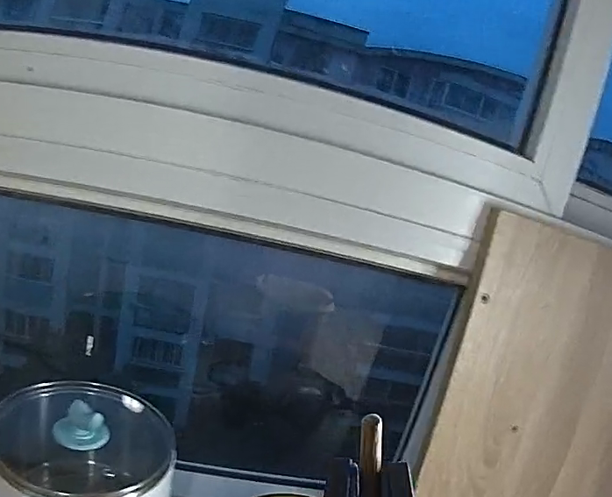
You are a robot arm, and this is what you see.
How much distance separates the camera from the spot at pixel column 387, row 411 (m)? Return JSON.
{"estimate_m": 0.598}

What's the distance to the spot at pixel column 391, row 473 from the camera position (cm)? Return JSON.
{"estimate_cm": 10.6}

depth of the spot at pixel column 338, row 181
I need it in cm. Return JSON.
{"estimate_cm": 46.4}

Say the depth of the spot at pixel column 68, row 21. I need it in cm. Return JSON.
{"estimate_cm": 43.2}

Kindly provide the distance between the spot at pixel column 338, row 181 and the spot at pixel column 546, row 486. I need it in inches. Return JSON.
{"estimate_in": 15.7}

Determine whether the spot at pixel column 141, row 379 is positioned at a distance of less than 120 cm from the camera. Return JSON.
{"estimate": true}

